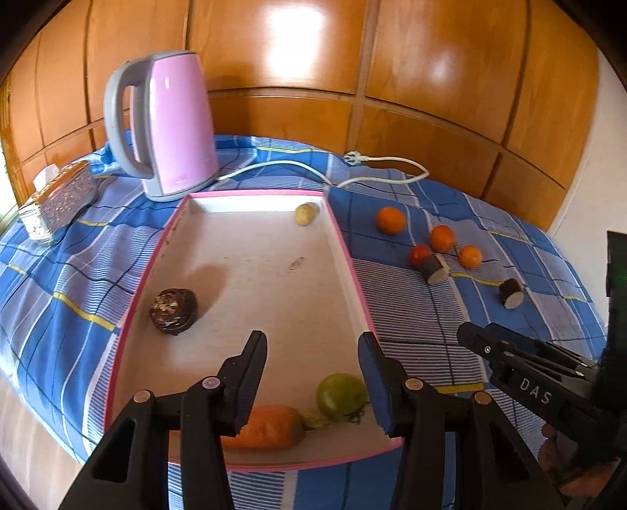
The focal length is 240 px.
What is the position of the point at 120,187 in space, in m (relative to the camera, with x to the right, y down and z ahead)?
(-0.399, -0.181, 0.364)

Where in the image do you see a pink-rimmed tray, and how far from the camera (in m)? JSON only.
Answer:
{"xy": [349, 272], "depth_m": 0.215}

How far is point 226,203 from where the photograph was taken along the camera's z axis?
298mm

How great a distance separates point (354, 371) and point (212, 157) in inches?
14.88

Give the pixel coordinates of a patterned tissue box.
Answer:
[68, 193]

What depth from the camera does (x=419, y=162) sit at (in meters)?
0.479

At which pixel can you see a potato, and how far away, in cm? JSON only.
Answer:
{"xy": [307, 214], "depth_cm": 28.9}

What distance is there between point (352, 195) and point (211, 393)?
1.095 ft

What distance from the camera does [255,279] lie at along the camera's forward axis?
229 millimetres

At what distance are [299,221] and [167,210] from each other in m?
0.203

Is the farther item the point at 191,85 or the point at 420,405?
the point at 191,85

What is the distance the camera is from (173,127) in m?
0.255

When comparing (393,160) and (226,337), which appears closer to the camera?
(226,337)

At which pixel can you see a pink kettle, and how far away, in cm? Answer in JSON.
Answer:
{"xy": [169, 125], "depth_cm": 24.8}

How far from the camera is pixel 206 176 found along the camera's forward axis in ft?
1.128

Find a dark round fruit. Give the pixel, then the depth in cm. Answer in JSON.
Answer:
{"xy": [172, 310], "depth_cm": 16.4}

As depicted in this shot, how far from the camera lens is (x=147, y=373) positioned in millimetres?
144

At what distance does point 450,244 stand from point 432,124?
12.65 inches

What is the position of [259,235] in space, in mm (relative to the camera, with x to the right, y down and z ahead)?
(-60, -44, 276)

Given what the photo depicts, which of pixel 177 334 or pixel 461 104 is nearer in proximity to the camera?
pixel 177 334

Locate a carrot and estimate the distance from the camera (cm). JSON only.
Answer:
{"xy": [270, 427], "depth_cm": 11.2}

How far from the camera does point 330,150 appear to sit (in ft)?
1.590

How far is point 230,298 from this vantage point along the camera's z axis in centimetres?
20.8
